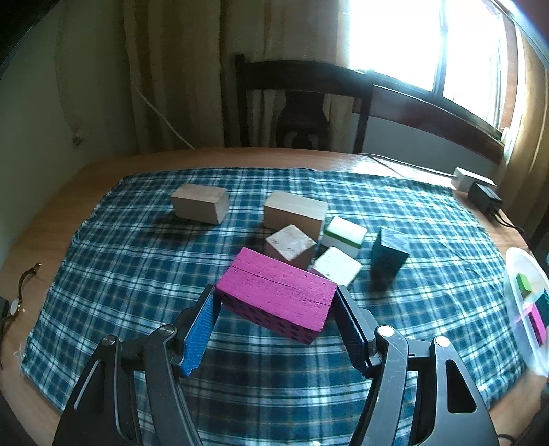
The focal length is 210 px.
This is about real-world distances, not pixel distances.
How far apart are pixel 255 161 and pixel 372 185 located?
19.8 centimetres

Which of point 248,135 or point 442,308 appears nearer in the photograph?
point 442,308

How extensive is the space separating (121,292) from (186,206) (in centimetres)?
11.5

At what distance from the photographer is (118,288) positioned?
15.4 centimetres

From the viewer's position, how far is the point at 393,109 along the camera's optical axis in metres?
0.534

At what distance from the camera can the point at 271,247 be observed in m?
0.168

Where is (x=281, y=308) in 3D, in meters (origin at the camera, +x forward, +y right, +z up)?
(0.098, 0.004, -0.037)

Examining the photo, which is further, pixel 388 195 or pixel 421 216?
pixel 388 195

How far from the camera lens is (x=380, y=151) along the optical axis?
2.081 ft

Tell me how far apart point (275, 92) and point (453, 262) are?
23.17 inches

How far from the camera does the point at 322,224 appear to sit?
193 mm

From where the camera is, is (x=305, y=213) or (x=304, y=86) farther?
(x=304, y=86)

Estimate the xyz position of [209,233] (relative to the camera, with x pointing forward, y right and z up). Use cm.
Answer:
(21.4, -6.8, -0.1)

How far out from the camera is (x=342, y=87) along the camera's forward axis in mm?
474

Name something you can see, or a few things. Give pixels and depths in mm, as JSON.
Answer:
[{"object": "checked cloth", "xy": [137, 261], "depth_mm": 180}, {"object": "long magenta block", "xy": [278, 295], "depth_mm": 103}, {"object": "white cube", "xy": [338, 266], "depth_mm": 149}]

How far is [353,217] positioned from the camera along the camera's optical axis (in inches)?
9.41

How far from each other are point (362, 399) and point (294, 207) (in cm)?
17.5

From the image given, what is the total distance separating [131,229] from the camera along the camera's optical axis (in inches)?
8.41
